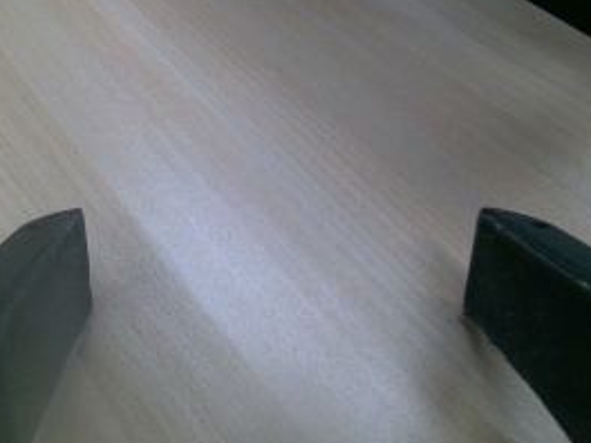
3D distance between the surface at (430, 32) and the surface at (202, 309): 10.4 cm
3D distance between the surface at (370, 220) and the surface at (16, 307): 7.7 cm
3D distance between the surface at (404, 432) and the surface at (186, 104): 9.1 cm
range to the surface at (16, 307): 5.9 cm
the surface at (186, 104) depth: 12.5 cm
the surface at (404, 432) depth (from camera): 9.4 cm
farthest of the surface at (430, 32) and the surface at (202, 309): the surface at (430, 32)
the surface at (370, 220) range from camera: 11.4 cm
